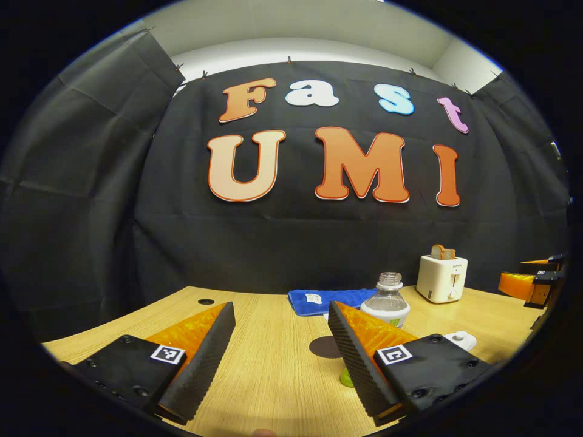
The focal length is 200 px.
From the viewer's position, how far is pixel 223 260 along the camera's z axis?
2.246 ft

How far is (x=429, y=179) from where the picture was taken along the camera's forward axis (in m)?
0.692

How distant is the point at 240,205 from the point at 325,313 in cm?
51.3

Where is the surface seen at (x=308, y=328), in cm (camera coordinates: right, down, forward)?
(4.8, 31.8, 42.4)

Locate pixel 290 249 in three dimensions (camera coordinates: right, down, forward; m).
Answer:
(-0.003, 0.130, 0.700)

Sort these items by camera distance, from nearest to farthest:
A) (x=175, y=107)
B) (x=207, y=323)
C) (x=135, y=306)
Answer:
1. (x=207, y=323)
2. (x=135, y=306)
3. (x=175, y=107)

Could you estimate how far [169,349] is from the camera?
0.061 m

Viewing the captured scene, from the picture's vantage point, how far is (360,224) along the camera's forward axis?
69.9cm

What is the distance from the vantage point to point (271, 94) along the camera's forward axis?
787mm

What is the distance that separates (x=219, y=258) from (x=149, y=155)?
2.019 feet

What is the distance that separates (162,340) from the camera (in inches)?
2.85

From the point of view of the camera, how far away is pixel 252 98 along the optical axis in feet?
2.626

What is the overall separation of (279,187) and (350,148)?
1.118ft

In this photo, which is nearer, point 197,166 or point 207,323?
point 207,323

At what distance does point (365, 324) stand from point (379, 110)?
39.48 inches

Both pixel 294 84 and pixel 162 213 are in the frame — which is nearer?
pixel 162 213

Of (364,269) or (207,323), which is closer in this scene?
(207,323)

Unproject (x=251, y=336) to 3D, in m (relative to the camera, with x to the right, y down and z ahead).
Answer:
(-0.088, 0.308, 0.362)

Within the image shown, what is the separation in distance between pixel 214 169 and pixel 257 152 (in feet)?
0.629

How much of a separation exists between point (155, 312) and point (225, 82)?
50.93 inches

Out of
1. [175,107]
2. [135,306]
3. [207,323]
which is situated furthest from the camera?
[175,107]

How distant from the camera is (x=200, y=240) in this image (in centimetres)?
67.8

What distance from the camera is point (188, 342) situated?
3.07 inches
